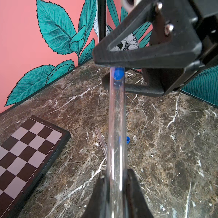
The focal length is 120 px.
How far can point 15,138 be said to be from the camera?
0.36 meters

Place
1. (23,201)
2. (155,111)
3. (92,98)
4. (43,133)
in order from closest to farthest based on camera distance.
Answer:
(23,201), (43,133), (155,111), (92,98)

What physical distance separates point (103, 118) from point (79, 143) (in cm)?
11.3

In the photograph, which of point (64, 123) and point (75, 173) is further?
point (64, 123)

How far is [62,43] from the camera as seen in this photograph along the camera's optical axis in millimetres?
547

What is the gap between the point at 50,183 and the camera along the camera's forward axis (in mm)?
318

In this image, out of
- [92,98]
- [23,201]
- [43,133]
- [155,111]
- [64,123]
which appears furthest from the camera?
[92,98]

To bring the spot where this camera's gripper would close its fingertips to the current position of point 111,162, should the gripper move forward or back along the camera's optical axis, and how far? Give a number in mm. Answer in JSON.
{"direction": "back", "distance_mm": 21}

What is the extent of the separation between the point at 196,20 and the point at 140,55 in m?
0.05

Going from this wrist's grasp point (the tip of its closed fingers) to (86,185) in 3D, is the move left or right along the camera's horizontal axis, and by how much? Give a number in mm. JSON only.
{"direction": "left", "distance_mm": 60}

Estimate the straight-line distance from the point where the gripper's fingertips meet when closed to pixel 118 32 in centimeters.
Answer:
11.3

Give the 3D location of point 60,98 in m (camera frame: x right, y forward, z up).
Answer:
(-0.191, 0.494, 0.041)

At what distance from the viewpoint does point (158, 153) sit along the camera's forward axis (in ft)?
1.19

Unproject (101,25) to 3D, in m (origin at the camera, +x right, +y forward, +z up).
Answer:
(-0.041, 0.658, 0.425)

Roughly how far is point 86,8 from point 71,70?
274 mm

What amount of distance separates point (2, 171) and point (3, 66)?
31.0cm

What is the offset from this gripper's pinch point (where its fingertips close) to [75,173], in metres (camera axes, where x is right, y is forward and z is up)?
(-0.092, 0.234, -0.111)

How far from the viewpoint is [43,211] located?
28.5 centimetres

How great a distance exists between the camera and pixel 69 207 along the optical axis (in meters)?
0.29

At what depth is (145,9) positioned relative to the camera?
10.2 cm

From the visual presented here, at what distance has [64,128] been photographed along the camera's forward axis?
41.3 cm

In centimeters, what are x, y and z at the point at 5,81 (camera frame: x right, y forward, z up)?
(-36.3, 44.1, 9.1)

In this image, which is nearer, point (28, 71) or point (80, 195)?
point (80, 195)

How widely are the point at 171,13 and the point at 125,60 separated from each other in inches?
1.96

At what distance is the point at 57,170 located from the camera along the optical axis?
0.34m

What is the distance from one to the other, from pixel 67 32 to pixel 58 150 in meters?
0.47
